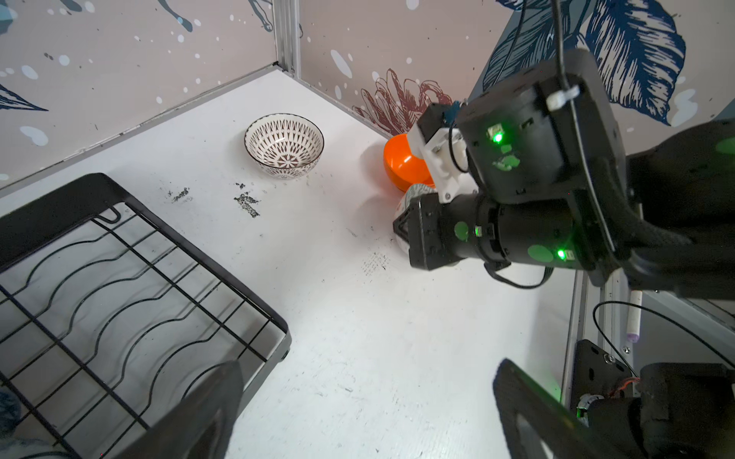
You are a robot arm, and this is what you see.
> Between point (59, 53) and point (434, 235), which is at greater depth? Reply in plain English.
My answer is point (59, 53).
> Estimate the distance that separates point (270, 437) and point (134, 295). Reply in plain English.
About 7.8 inches, straight-line.
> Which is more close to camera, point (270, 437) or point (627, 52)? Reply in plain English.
Looks like point (270, 437).
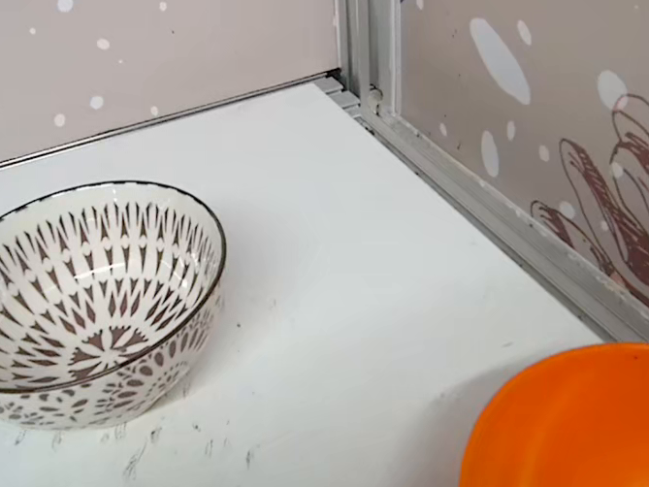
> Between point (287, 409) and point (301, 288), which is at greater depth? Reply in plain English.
My answer is point (301, 288).
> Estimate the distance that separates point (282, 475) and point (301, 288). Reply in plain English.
About 3.7 inches, straight-line.
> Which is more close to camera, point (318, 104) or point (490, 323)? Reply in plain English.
Looks like point (490, 323).
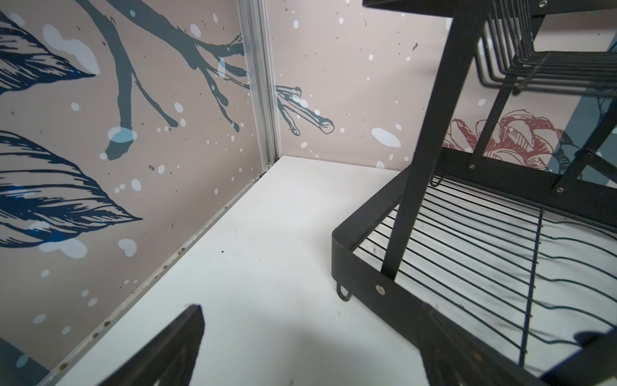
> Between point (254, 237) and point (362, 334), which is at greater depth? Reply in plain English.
My answer is point (254, 237).
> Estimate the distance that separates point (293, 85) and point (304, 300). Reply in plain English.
About 16.1 inches, straight-line.
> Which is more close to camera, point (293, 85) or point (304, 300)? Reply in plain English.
Looks like point (304, 300).
